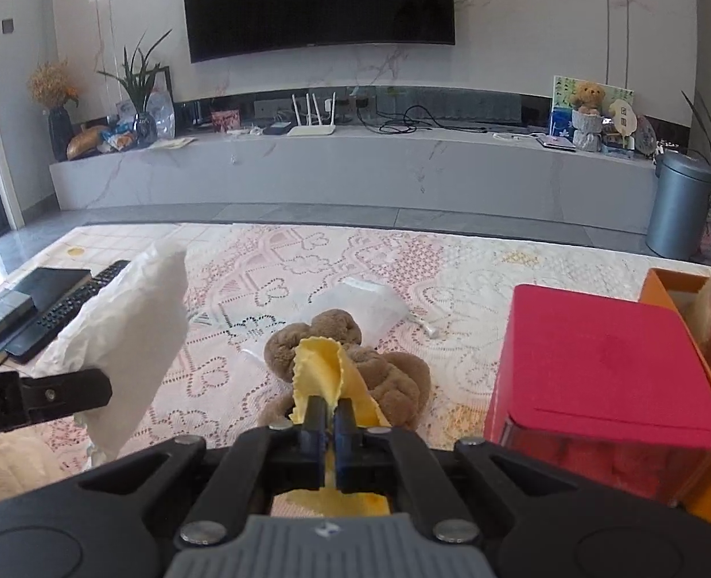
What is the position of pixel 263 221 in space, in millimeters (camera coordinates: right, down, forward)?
(-381, -282, 1744)

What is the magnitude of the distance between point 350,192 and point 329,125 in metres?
0.329

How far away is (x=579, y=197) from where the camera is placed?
155.8 cm

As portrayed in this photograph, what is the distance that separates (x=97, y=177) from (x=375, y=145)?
1.553 meters

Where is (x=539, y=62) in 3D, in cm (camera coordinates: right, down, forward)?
(79.1, -96.4, 153.0)

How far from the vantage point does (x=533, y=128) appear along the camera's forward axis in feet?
5.585

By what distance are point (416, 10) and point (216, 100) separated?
42.25 inches

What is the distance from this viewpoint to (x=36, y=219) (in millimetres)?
2150

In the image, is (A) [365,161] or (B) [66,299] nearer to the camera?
(B) [66,299]

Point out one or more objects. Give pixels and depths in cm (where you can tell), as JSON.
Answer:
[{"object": "yellow cloth", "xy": [323, 372], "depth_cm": 13.0}, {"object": "lace-covered desk", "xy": [246, 286]}, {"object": "brown plush toy", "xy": [338, 333]}]

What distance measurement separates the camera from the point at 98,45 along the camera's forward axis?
1836 millimetres

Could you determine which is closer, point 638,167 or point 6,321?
point 6,321

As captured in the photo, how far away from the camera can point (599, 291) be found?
1.483 ft

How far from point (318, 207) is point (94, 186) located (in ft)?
4.424

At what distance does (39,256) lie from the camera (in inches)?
23.50

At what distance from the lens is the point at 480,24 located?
150.6cm

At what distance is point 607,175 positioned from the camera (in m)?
1.480

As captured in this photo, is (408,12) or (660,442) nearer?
(660,442)
